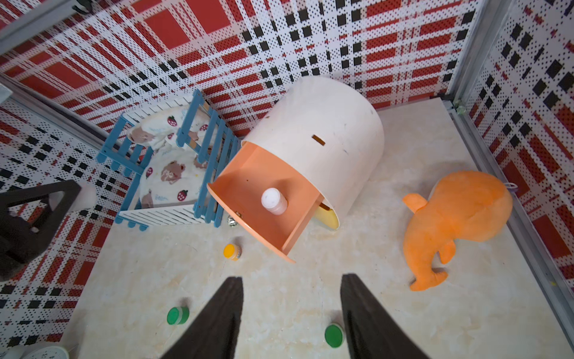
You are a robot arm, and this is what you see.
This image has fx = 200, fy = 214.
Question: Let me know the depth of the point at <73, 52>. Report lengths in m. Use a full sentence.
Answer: Measured from the camera, the point at <73, 52> is 0.510 m away.

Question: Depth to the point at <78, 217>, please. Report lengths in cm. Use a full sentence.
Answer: The distance from the camera to the point at <78, 217> is 68.8 cm.

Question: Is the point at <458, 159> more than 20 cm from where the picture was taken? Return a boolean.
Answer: true

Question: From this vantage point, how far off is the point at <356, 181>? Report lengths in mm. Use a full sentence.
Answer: From the viewpoint of this photo, the point at <356, 181> is 330 mm away.

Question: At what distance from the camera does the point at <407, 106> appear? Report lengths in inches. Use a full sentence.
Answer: The estimated depth of the point at <407, 106> from the camera is 22.4 in.

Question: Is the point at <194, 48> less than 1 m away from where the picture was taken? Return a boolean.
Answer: true

